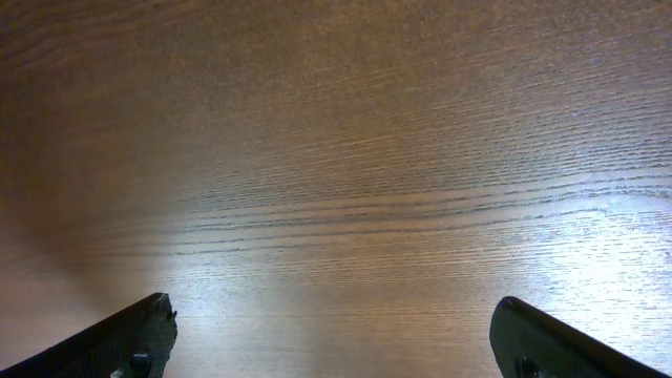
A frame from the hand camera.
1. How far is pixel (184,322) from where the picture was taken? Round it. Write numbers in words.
Thirty-three centimetres.
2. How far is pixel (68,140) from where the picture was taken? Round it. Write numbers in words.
Twenty-eight centimetres.
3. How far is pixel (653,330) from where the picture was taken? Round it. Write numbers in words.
Twenty-two centimetres.
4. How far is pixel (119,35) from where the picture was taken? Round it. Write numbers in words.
Twenty-three centimetres.
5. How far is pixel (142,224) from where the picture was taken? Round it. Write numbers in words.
Thirty centimetres.
